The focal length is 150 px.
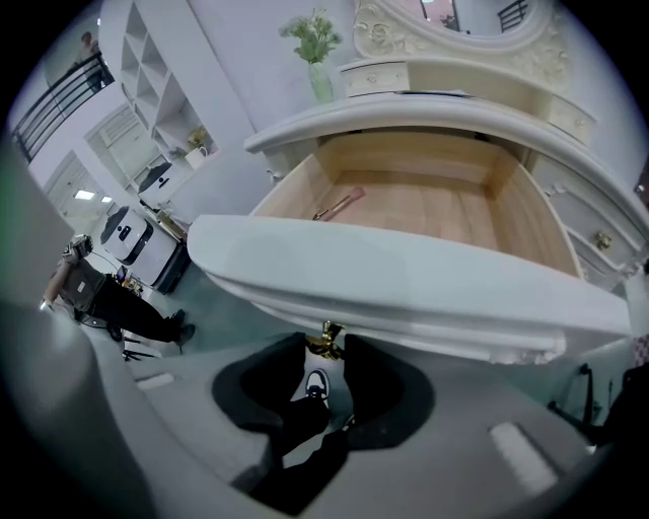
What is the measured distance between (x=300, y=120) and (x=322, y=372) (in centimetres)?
84.7

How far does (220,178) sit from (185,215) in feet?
0.839

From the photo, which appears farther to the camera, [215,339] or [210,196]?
[215,339]

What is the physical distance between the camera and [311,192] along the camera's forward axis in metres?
0.235

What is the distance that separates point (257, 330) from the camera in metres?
0.866

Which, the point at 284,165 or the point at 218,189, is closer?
the point at 284,165

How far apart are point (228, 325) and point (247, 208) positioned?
2.668ft

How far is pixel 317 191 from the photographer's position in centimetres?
24.0

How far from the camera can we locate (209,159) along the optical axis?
587 millimetres

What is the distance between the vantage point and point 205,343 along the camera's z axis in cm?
91.5

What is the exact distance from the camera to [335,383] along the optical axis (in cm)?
59.1

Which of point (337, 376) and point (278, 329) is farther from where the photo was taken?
point (278, 329)

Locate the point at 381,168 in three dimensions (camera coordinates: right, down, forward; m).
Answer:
(0.114, -0.182, 0.271)

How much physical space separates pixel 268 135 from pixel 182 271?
198.4 cm

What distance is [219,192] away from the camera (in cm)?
66.3

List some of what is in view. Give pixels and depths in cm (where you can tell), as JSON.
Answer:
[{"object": "shoe", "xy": [314, 382], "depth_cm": 56.6}, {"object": "small brass knob", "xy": [326, 339]}, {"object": "drawer", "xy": [406, 284]}]

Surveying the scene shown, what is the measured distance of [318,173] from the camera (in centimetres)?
25.1

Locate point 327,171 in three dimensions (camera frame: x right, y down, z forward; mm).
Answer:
(4, -165, 266)
